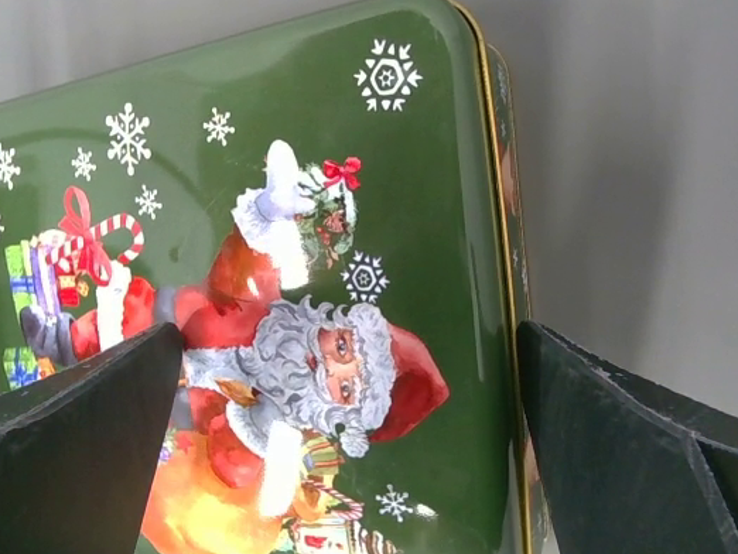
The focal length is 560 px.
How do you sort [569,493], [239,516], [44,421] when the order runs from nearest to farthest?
[44,421] → [569,493] → [239,516]

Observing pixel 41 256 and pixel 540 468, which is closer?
pixel 540 468

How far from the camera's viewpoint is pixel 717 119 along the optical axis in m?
0.144

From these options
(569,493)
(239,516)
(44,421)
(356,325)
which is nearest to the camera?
(44,421)

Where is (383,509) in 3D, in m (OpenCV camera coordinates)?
(0.004, 0.060, 0.145)

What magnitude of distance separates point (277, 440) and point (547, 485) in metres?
0.070

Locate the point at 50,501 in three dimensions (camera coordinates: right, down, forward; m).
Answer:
(-0.050, 0.035, 0.086)

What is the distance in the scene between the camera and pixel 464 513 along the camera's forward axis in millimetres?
137

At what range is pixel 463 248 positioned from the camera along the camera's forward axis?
0.127 meters

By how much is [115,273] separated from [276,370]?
5.9 centimetres

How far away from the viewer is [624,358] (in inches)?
6.39

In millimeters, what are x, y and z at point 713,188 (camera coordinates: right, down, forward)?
(91, -23, 147)

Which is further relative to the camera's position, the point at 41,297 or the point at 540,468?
the point at 41,297

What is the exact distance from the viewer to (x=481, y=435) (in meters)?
0.132

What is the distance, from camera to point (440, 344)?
0.433ft

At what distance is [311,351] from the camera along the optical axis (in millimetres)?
145

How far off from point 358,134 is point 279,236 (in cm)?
3.3

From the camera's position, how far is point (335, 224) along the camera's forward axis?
0.137m

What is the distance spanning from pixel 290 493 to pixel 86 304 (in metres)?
0.085

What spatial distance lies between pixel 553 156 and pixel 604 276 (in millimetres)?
37

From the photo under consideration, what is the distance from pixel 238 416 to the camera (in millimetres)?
155

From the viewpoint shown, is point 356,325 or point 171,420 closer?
point 356,325

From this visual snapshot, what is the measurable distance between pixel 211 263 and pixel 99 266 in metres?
0.041
